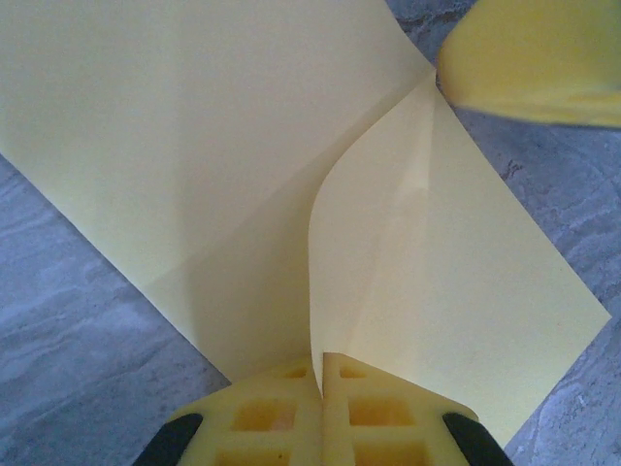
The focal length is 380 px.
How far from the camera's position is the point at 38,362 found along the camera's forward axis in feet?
0.232

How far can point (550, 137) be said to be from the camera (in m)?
0.132

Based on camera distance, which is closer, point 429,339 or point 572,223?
point 429,339

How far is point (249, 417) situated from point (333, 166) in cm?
6.0

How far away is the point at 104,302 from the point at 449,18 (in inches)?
4.70

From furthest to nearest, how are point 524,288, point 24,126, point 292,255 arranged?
point 524,288 > point 292,255 > point 24,126

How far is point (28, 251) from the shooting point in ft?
0.230

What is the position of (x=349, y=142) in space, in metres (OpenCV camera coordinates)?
(0.009, -0.024, 0.098)

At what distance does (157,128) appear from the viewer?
79 millimetres

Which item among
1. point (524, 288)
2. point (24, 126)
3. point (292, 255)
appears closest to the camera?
point (24, 126)

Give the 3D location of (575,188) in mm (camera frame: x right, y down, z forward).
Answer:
(95, -16, 138)

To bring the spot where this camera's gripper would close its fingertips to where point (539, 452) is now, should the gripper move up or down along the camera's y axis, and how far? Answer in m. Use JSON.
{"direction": "down", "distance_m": 0.041}

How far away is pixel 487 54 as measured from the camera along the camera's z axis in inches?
3.22

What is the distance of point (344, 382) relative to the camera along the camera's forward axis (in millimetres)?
75

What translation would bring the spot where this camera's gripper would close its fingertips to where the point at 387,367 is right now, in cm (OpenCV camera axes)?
(1.8, 0.1, 1.0)

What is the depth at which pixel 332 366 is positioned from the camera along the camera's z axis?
0.269 feet

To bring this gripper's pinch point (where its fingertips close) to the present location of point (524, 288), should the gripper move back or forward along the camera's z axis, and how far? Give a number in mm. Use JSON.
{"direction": "forward", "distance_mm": 33}

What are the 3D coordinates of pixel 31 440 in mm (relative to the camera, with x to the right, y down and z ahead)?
(-53, 39, 70)

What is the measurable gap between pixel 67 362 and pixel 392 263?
0.077 meters

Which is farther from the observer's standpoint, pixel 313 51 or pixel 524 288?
pixel 524 288

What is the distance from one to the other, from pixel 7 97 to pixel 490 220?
0.406ft

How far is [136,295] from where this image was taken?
7.8cm

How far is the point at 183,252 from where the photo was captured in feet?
0.268

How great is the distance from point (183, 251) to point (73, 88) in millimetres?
38

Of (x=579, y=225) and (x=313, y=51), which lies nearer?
(x=313, y=51)

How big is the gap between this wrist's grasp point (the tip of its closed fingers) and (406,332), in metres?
0.028
